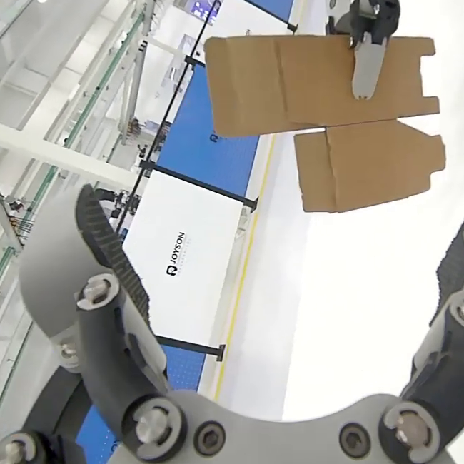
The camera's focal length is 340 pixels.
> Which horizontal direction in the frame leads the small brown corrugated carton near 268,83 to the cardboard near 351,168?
Right.
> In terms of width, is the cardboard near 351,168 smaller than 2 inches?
No.
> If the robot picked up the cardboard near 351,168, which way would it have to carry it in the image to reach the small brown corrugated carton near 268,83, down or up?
Up.
